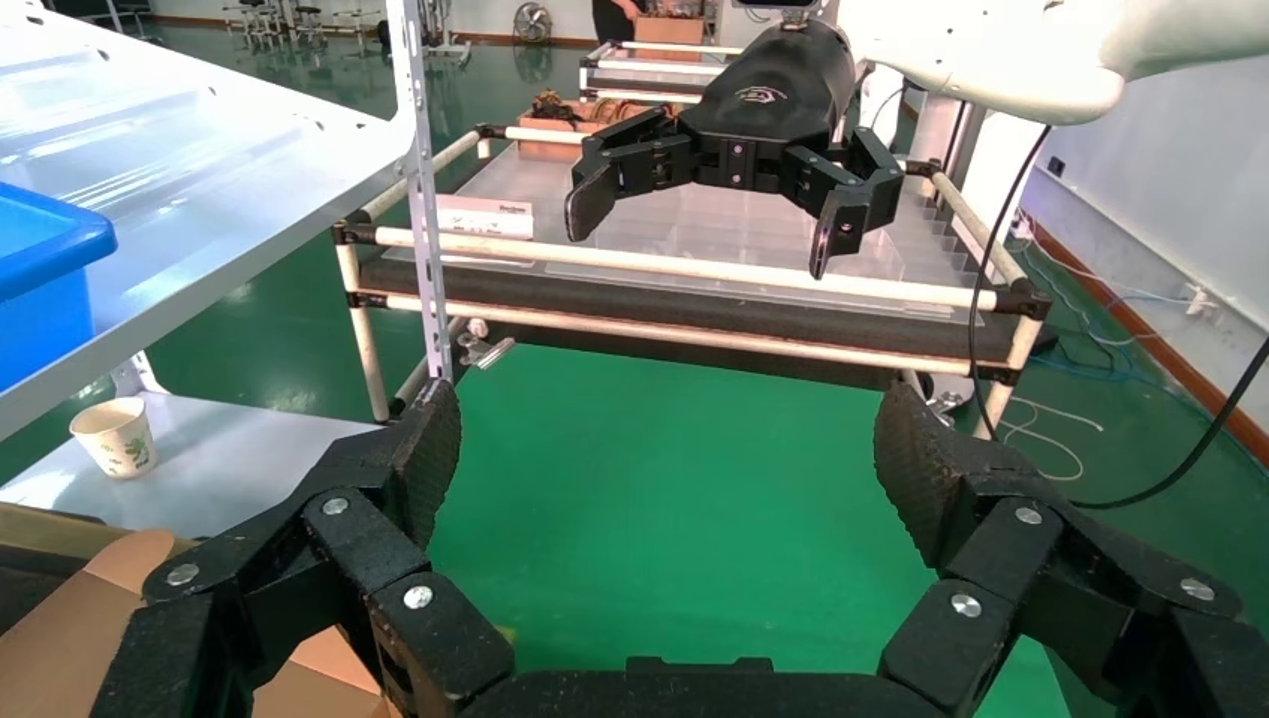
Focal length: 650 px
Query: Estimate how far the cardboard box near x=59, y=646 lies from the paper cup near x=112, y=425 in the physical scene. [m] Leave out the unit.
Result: 0.482
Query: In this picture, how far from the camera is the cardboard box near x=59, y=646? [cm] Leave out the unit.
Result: 39.8
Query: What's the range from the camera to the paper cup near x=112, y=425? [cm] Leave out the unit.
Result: 77.9
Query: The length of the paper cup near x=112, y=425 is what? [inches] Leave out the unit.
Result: 3.7
